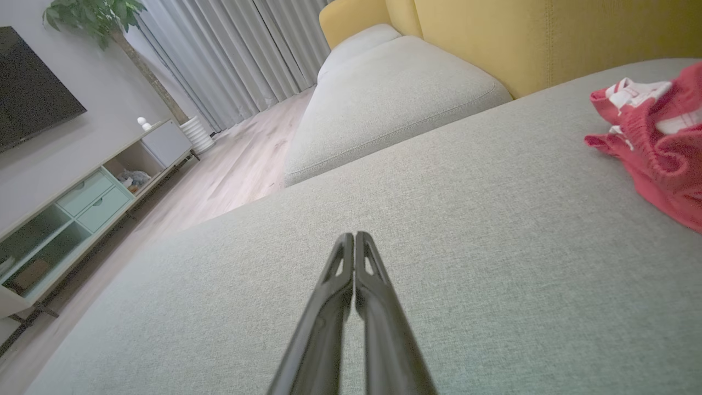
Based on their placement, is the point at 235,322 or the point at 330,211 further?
the point at 330,211

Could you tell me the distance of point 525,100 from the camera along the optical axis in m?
0.397

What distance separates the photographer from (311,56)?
10.717 feet

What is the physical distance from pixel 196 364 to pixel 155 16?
4.225 m

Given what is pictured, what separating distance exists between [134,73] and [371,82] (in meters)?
3.318

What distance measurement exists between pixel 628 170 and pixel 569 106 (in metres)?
0.161

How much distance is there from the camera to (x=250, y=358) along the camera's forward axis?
0.239 meters

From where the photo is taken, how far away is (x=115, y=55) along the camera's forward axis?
2655mm

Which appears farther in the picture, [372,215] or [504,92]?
[504,92]

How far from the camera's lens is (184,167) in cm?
305.0

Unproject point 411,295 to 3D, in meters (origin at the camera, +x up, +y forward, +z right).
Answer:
(-0.061, 0.217, 0.047)

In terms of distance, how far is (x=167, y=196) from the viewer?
2389 millimetres

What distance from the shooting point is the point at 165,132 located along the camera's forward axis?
2555 millimetres

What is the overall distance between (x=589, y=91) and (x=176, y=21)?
4.129m

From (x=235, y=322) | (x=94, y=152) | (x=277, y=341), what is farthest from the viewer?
(x=94, y=152)

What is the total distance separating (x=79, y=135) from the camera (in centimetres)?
214.8

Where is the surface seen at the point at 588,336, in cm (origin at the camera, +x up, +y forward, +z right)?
(-6.9, 15.4, 13.9)
